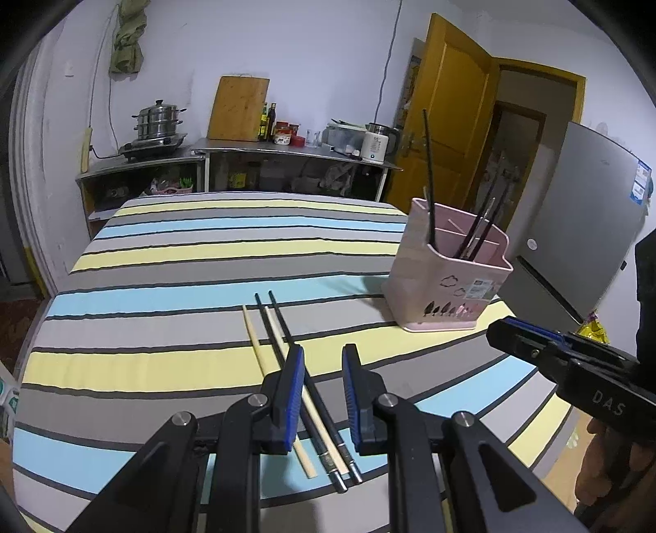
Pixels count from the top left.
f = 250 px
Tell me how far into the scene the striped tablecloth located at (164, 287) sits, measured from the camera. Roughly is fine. 28 centimeters
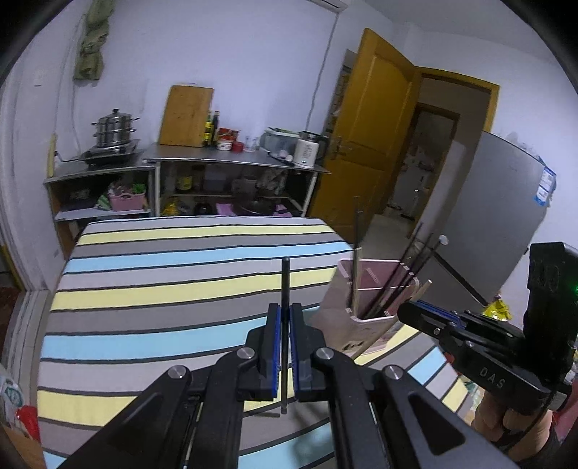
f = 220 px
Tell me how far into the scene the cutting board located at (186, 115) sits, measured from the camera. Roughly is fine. 119 centimeters
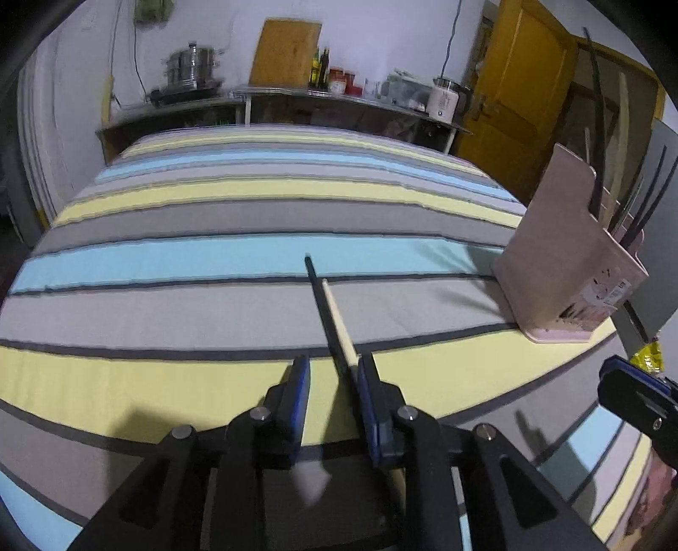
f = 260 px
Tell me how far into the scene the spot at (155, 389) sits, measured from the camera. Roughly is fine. 10 centimeters
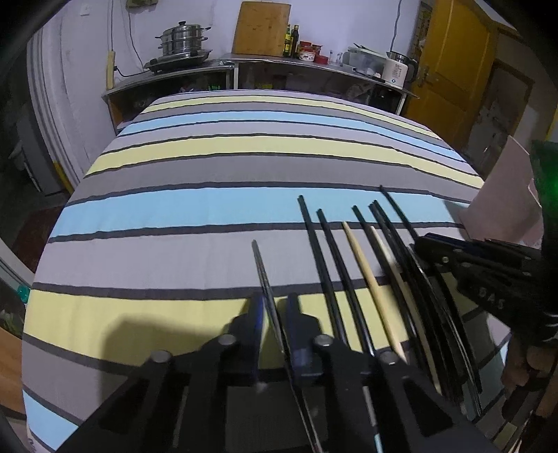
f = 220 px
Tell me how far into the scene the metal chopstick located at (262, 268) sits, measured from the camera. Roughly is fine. 14 centimeters
